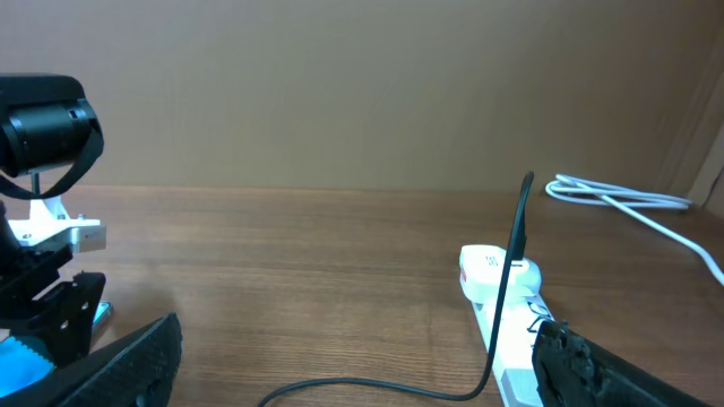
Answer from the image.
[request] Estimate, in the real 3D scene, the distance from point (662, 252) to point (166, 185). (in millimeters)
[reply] approx. 761 millimeters
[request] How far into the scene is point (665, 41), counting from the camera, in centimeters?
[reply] approx. 53.0 centimeters
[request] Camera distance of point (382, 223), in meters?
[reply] approx. 0.535 meters
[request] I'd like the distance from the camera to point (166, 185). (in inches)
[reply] approx. 25.5 inches
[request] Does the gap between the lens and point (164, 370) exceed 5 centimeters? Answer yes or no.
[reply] yes
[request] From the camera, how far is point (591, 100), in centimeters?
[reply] approx. 57.0 centimeters
